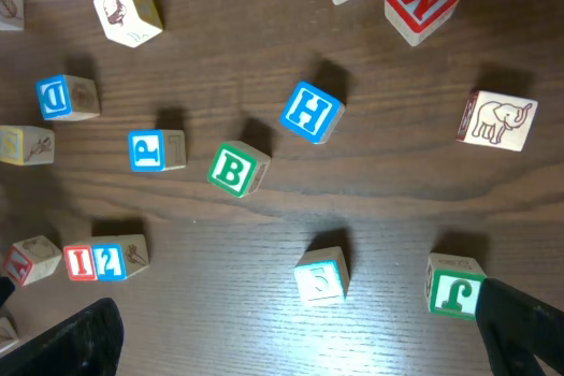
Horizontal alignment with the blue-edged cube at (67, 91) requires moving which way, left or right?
left

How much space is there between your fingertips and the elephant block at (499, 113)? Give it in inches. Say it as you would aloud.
seven inches

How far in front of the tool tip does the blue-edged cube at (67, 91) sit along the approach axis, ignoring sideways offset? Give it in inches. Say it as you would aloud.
eight inches

